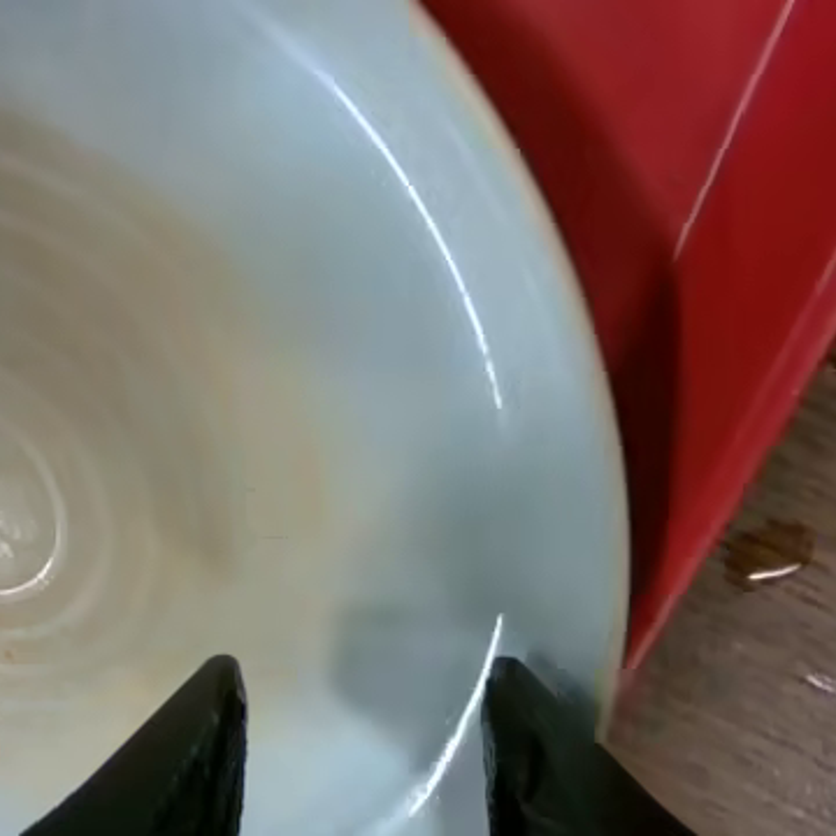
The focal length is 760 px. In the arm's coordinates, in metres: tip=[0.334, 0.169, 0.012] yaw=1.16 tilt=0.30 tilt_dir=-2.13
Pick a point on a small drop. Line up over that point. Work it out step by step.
Small drop: pixel (767, 553)
Where the gripper would land: (382, 648)
Offset right in the image ≈ 0.046 m
Offset up in the image ≈ 0.017 m
Image right, in the arm's axes = (cos(yaw), sin(yaw)) = (cos(1.16), sin(1.16)) = (0.399, 0.917)
Image up, in the arm's axes = (-sin(yaw), cos(yaw)) = (-0.917, 0.399)
Move = offset right * image right + offset up * image up = 0.046 * (0.399, 0.917) + 0.017 * (-0.917, 0.399) = (0.003, 0.049) m
New position = tip + move = (0.334, 0.169) + (0.003, 0.049) = (0.337, 0.218) m
Length of the move = sqrt(0.003^2 + 0.049^2) = 0.049 m
Already lined up (within 0.02 m)? 0.049 >= 0.02, so no
